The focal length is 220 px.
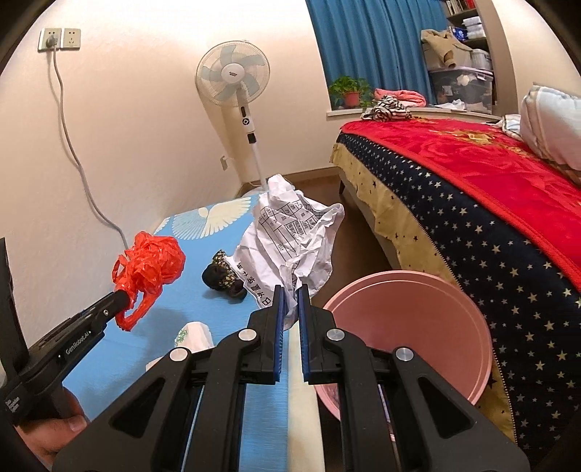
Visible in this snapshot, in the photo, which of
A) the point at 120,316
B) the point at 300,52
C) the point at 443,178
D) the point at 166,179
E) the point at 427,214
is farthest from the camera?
the point at 300,52

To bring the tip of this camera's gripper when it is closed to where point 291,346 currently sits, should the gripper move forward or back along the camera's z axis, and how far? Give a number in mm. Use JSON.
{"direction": "forward", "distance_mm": 109}

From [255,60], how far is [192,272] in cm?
122.9

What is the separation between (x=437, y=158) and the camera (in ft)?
1.139

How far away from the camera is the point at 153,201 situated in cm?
64.4

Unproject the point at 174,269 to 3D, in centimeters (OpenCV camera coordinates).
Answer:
(-12.4, 3.3, 21.6)

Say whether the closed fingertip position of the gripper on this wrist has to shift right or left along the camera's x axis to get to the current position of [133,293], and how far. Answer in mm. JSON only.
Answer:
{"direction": "left", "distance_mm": 158}

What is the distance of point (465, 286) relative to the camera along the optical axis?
0.818 feet

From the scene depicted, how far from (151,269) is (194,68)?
138.4 centimetres

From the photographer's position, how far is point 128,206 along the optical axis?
519mm

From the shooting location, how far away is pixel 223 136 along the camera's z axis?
1.396m

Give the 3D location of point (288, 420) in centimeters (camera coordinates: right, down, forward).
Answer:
(-0.2, 17.7, 16.5)

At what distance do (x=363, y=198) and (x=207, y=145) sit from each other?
90.7 centimetres

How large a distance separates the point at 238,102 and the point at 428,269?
1.355 m

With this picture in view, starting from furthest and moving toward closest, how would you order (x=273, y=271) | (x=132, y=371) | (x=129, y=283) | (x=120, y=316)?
(x=132, y=371)
(x=129, y=283)
(x=120, y=316)
(x=273, y=271)

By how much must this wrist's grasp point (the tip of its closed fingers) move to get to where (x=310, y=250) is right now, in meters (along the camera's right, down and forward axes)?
(0.011, -0.029, 0.004)

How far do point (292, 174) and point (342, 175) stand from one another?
57.1cm

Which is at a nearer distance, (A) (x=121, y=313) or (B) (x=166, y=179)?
(A) (x=121, y=313)

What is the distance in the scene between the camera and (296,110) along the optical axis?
140.7cm

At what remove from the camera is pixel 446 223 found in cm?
29.0

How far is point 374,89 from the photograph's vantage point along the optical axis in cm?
171.0

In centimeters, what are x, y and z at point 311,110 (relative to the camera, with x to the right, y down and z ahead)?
(15.2, -91.3, 141.0)

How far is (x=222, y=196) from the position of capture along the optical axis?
1286 mm

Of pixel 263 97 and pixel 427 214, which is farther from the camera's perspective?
pixel 263 97

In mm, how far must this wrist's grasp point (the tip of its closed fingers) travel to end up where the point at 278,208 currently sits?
56

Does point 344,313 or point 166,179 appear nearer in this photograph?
point 344,313

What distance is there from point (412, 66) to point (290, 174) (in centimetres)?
185.6
